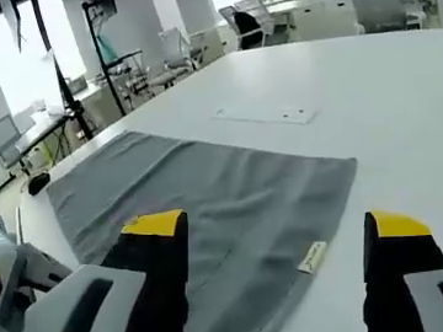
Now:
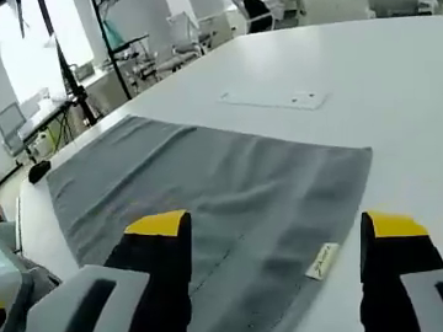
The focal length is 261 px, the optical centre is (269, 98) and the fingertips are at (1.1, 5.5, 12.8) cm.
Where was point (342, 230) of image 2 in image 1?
[330, 231]
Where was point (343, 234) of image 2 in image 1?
[331, 234]
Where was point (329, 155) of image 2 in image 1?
[317, 166]
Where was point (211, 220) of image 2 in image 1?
[212, 225]
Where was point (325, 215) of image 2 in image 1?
[316, 217]
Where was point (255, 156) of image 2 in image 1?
[250, 168]
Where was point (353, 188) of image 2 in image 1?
[339, 194]
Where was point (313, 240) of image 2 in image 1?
[304, 239]
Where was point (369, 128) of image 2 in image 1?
[355, 140]
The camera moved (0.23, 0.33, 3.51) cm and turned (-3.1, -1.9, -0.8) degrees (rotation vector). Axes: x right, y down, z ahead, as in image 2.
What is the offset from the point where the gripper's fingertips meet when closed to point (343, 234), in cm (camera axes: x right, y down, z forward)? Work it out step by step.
Match in image 1: (331, 234)
Lens distortion: too large to triangulate
Depth ~ 21.8 cm
Right of the camera ~ 7.1 cm
Down from the camera ~ 13.0 cm
From the fingertips = (right, down, depth) - fingertips = (7.1, 13.0, 21.8) - (1.1, 5.5, 12.8) = (6.0, 7.5, 9.0) cm
Would the fingertips close on that exact spot? no
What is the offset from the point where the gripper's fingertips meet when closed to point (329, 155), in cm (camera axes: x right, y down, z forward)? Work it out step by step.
Match in image 1: (317, 166)
Lens distortion: small
Corrected for the turn = (317, 166) rotated by (3.1, 1.9, 0.8) degrees = (324, 152)
Disparity in x = 324 - 329 = -5 px, too small to triangulate
Depth ~ 32.8 cm
Right of the camera ~ 7.8 cm
Down from the camera ~ 7.5 cm
From the fingertips = (right, down, depth) - fingertips = (7.8, 7.5, 32.8) - (1.1, 5.5, 12.8) = (6.7, 2.0, 20.0) cm
Would the fingertips close on that exact spot? no
